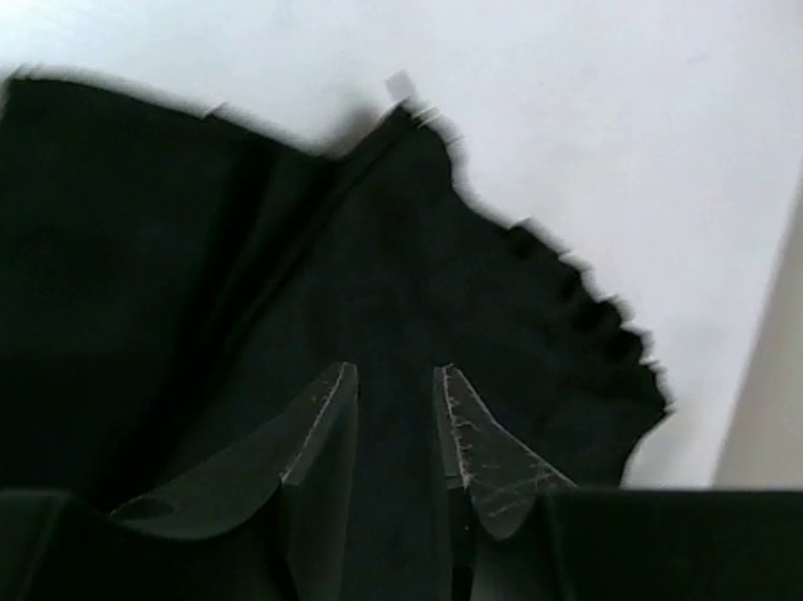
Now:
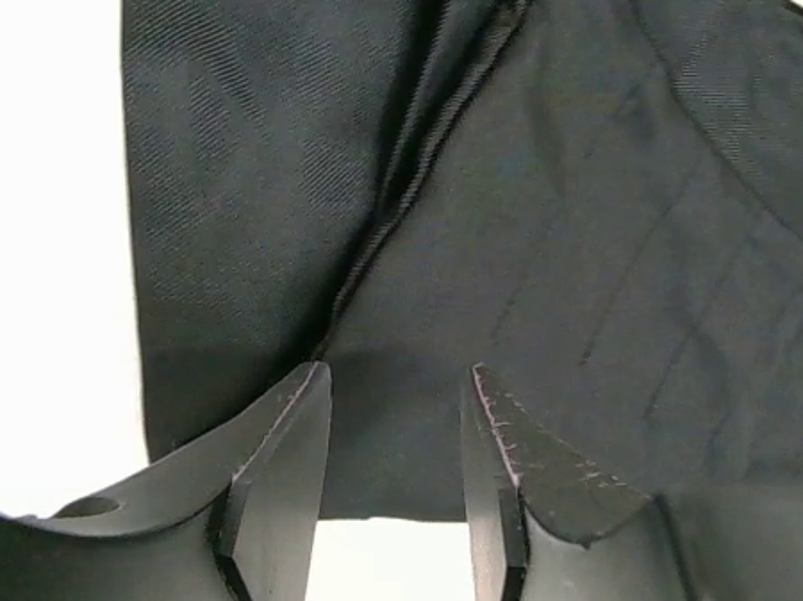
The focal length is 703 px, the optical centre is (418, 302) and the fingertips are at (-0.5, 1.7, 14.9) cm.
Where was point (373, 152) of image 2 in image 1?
[173, 344]
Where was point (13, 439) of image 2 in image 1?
out of view
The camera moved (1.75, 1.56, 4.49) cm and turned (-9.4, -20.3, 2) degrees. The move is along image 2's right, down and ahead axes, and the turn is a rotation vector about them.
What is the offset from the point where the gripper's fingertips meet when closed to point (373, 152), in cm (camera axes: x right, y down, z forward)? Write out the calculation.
Match in image 1: (173, 344)
Lens distortion: small
With the camera's turn undone = (173, 344) rotated by (9.4, 20.3, -2) degrees = (431, 232)
Disparity in y = 232 - 152 = 80 px
Pixels from centre = 232 - 302 = -70 px
Depth = (focal length * move down - pixels from centre * move ahead) / disparity = (703 * 1.56 - (-70) * 4.49) / 80 = (1096.68 - (-314.3)) / 80 = 1410.98 / 80 = 17.6 cm
Right of the camera = (x - centre x) * depth / focal length = (373 - 418) * 17.6 / 703 = -1.1 cm
Down from the camera = (y - centre y) * depth / focal length = (152 - 302) * 17.6 / 703 = -3.8 cm
From the fingertips = (right, down, depth) - fingertips = (-1.1, -3.8, 17.6) - (-0.5, 1.7, 14.9) = (-0.6, -5.5, 2.7) cm
Between the fingers? no
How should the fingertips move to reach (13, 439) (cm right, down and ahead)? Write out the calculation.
Match in image 1: out of view, so can't triangulate
Estimated depth: about 16.4 cm
Right of the camera: about -9.6 cm
Down from the camera: about 3.2 cm
From the fingertips = (right, down, depth) - fingertips = (-9.6, 3.2, 16.4) - (-0.5, 1.7, 14.9) = (-9.1, 1.5, 1.5) cm
Between the fingers? no
